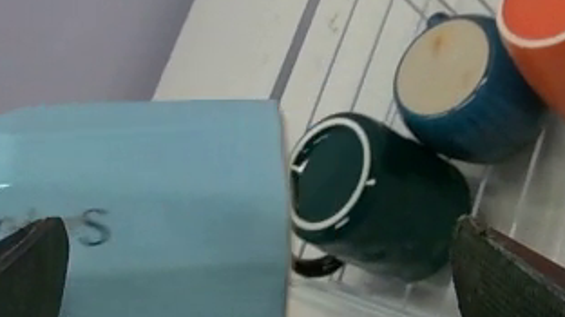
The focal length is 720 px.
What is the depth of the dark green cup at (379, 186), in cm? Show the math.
Real span ≈ 8.6 cm
Edges: (373, 272), (384, 125)
Apparent span = √((384 - 373)² + (272 - 125)²) = 147 px
Distance from the camera = focal length · real span / apparent span = 720 · 8.6 / 147 = 42.1 cm
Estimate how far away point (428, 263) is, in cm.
42.5
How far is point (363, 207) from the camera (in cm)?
38.4
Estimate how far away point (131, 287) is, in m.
0.185
